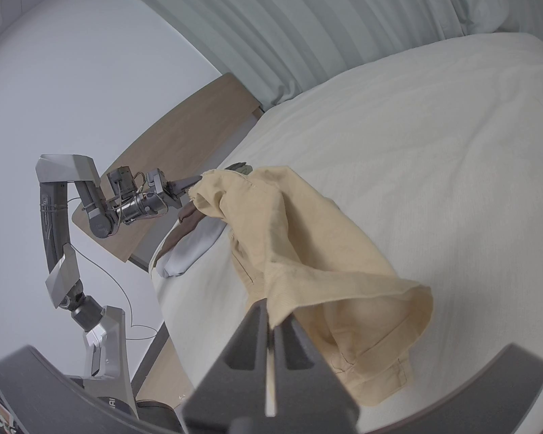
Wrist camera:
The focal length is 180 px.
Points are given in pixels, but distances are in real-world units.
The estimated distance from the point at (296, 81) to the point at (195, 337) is 1467mm.
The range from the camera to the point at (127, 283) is 833mm.
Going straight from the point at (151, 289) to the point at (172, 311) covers 752mm.
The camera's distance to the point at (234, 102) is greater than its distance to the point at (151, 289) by 253mm.
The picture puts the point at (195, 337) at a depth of 285mm.
